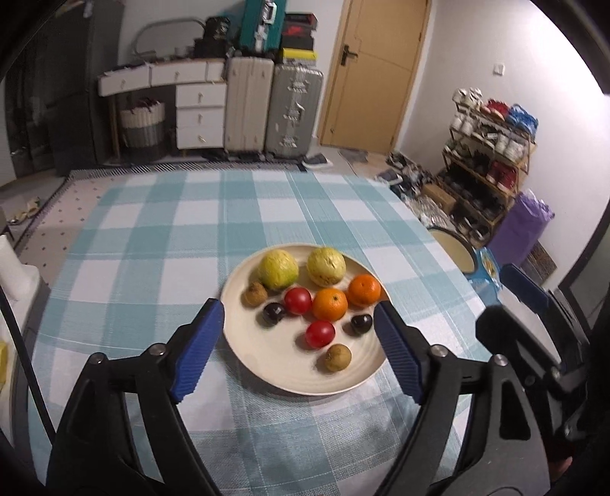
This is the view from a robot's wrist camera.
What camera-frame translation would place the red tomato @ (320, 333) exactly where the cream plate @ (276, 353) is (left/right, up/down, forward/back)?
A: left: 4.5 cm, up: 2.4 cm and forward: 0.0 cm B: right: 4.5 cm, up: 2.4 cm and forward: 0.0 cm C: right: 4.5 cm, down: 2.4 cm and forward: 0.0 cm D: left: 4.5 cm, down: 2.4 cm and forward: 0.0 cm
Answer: D
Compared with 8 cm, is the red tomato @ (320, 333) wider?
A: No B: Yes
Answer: A
